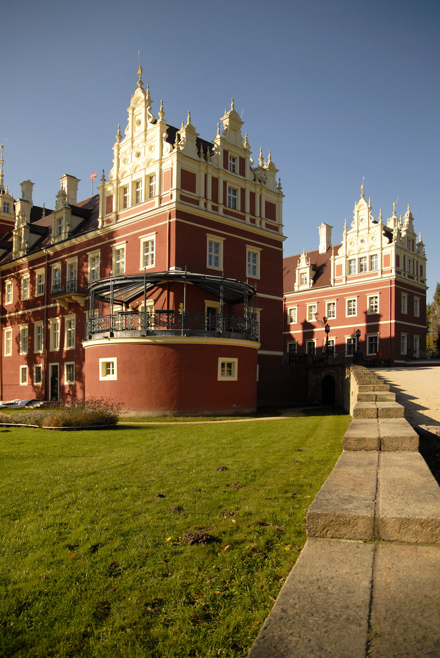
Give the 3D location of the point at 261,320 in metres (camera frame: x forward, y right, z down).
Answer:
(30.70, 2.64, -0.55)

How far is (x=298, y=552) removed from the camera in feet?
16.5

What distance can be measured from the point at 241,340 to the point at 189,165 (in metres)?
10.2

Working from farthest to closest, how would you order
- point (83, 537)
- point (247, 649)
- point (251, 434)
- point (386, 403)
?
point (251, 434)
point (386, 403)
point (83, 537)
point (247, 649)

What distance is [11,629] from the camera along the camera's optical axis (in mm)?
3861

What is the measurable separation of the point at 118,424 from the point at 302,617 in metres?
15.6

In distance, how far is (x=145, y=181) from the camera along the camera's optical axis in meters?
27.7

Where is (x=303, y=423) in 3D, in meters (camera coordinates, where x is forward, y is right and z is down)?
(17.50, 3.01, 3.37)

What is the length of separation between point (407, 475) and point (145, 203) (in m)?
24.7

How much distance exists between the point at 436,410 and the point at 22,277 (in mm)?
33942

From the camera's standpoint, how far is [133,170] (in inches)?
1126

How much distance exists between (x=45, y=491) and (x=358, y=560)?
18.0 ft

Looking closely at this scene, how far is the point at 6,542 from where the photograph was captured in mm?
5570

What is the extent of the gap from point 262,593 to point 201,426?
13.2 meters

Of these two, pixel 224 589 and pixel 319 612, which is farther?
pixel 224 589

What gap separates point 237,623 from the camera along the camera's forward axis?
3770 mm

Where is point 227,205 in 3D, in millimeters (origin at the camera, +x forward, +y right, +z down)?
(28703, 429, -7236)

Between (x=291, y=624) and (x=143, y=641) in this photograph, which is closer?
(x=291, y=624)

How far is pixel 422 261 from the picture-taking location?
151 feet

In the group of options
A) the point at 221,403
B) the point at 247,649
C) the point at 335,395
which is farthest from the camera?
the point at 335,395

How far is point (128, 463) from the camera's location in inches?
379

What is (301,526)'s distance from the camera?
5703 millimetres

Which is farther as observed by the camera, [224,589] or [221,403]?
[221,403]
